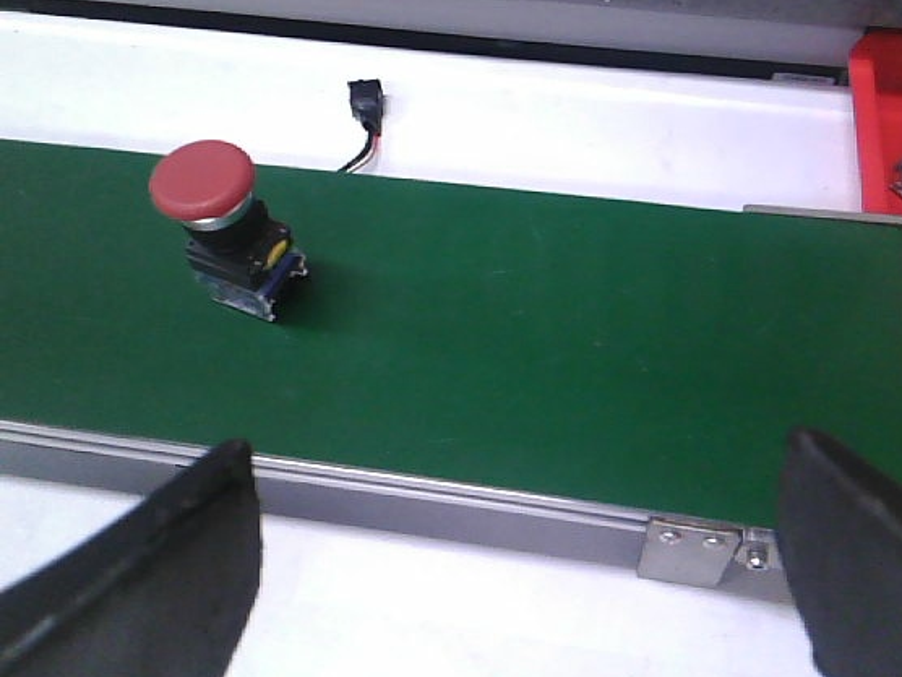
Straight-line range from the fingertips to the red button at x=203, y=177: 22 cm.
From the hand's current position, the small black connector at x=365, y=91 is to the left.
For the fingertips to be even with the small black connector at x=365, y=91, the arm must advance 42 cm.
